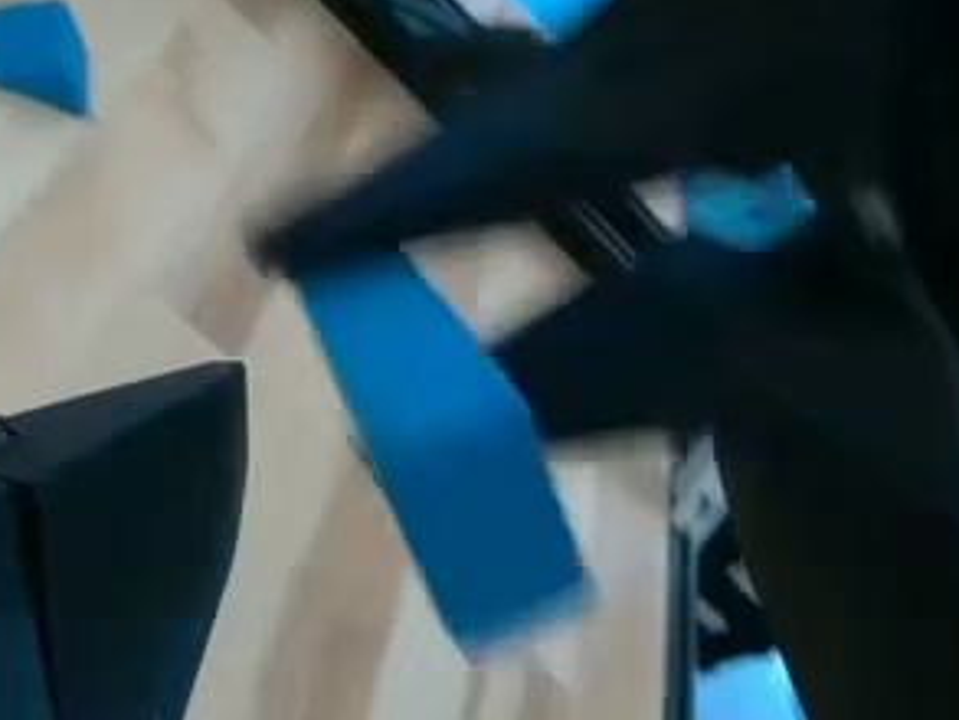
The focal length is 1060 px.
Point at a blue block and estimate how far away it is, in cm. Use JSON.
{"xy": [456, 456], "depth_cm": 10.2}
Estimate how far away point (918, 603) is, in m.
0.071
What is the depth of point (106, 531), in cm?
7.1
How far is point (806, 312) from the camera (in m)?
0.155
